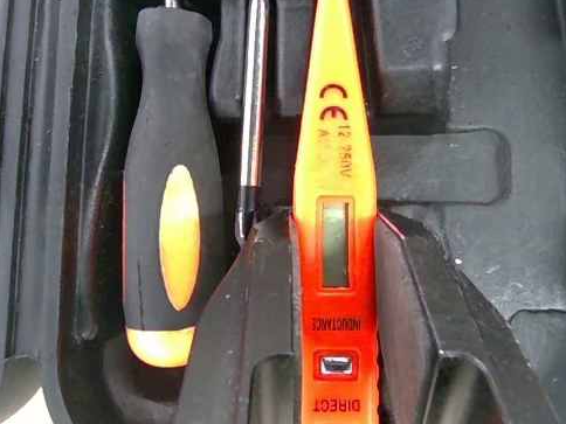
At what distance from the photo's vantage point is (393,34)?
9.8cm

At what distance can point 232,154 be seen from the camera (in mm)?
111

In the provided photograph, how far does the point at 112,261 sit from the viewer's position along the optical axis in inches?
4.25

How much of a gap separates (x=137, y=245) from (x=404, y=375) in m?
0.062

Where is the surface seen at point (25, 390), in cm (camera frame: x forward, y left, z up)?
(11.2, 6.2, -4.3)

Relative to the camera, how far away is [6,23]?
105 millimetres

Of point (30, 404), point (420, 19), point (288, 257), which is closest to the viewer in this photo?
point (288, 257)

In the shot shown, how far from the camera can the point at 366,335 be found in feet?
0.292

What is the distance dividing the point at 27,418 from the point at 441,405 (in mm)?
114

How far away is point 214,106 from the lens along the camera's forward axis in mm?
107

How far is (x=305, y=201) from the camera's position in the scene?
0.301ft

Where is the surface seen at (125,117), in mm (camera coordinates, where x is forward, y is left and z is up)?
(110, 38, 23)

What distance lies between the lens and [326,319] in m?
0.089

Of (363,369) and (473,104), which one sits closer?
(363,369)

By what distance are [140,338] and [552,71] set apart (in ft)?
0.382

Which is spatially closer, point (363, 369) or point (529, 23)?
point (363, 369)

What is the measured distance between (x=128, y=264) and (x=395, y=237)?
0.058 metres

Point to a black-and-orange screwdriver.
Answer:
[164,235]

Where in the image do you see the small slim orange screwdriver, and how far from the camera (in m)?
(328, 143), 0.092 m
